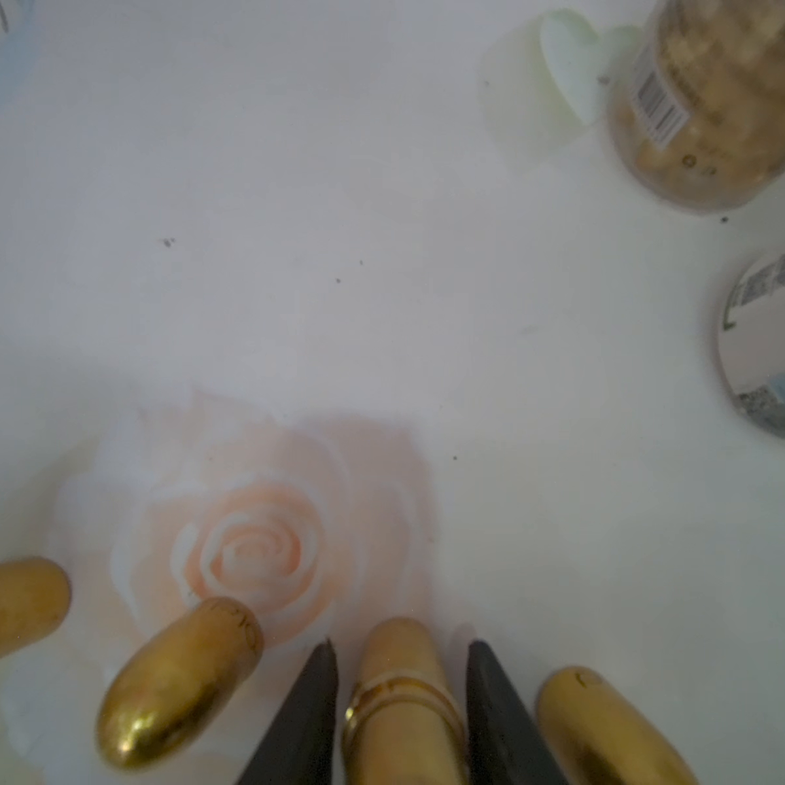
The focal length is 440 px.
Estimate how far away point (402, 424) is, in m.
0.109
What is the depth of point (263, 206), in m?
0.117
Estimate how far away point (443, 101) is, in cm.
12.2
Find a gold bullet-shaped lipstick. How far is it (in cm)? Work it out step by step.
Location: (170, 691)
Edge pixels: (139, 648), (213, 718)
Span in the image = √((213 - 139)² + (718 - 648)²) = 102 px
Real span ≈ 1.7 cm
Depth = focal length × real span / span in the image = 440 × 1.7 / 102 = 7.3 cm
